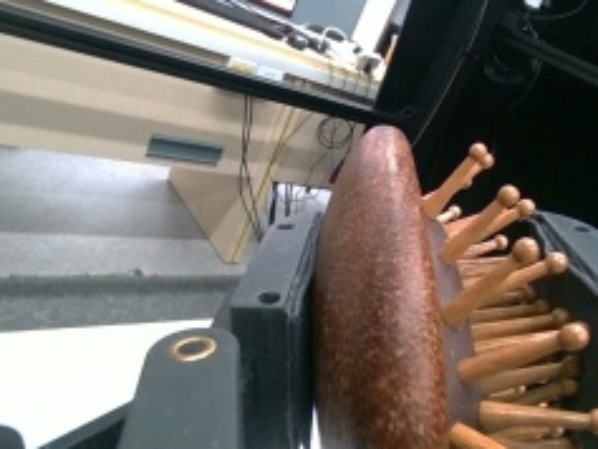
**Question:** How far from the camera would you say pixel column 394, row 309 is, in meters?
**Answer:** 0.072m, roughly.

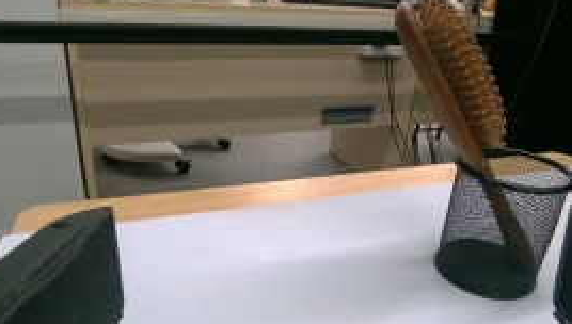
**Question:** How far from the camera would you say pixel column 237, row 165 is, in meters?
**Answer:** 2.136m, roughly.

